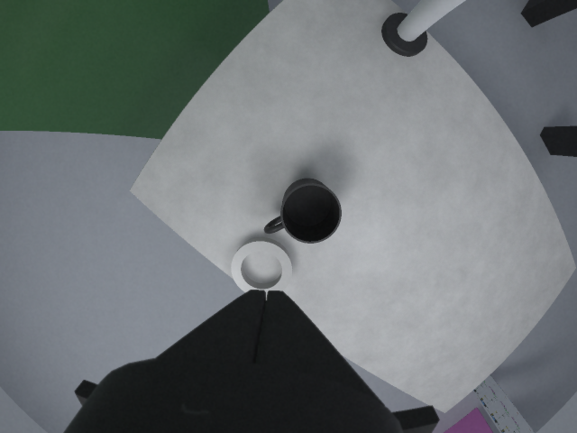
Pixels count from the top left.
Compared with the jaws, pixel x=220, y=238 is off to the left.
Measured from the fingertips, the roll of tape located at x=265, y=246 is 37 centimetres away.
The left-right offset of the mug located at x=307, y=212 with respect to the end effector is 4 centimetres right.
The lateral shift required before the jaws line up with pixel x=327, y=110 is 8 centimetres right.
